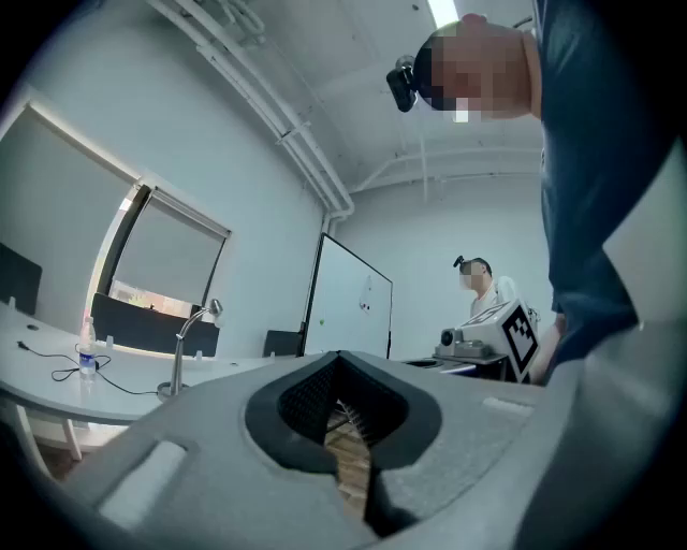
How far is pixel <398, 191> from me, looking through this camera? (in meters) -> 2.396 meters
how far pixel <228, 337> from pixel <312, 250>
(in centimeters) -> 143.4 centimeters
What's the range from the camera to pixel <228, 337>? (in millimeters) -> 1062 millimeters
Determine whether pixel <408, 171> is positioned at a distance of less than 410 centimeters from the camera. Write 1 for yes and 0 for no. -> 1
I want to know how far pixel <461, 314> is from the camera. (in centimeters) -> 154.8 centimeters
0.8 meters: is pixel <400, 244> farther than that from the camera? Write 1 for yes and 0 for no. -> 1
